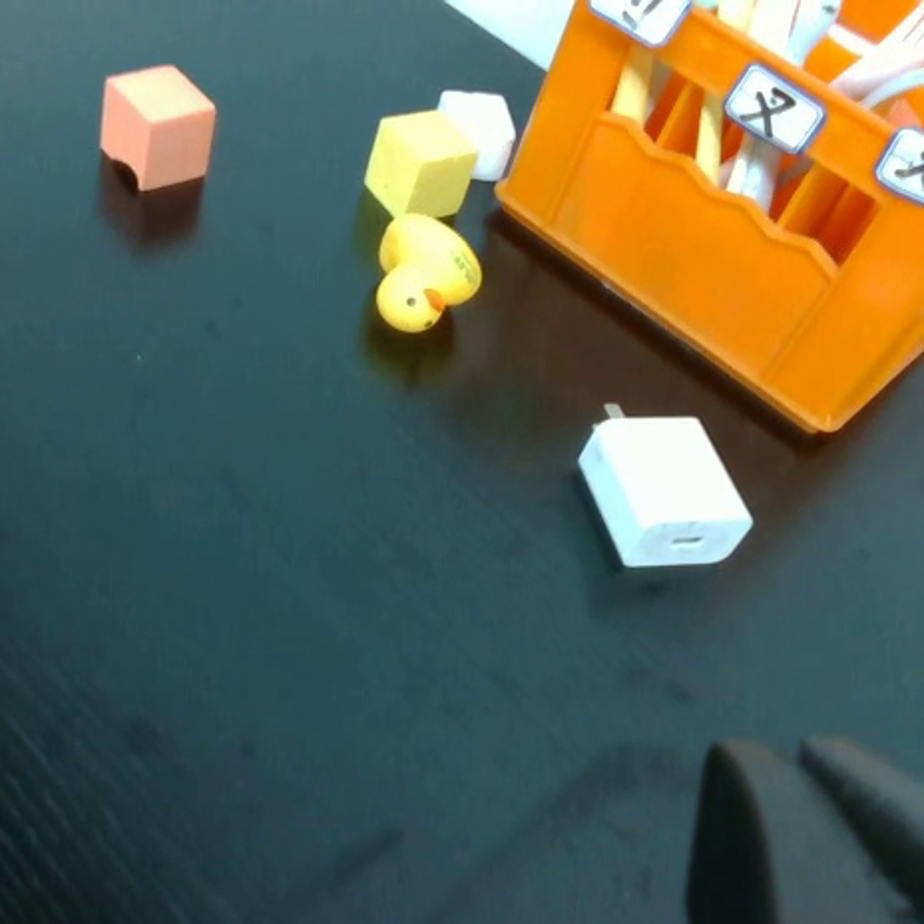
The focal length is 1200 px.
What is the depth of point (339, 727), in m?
0.40
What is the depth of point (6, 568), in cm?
40.4
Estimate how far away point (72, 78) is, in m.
0.58
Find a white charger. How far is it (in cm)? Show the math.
Location: (664, 492)
Endpoints: (623, 415), (698, 564)
Size in pixels = sqrt((698 - 623)^2 + (564 - 415)^2) = 167 px
Real size ≈ 6.6 cm
Depth = focal length * real size / size in pixels = 1200 * 6.6 / 167 = 47.4 cm
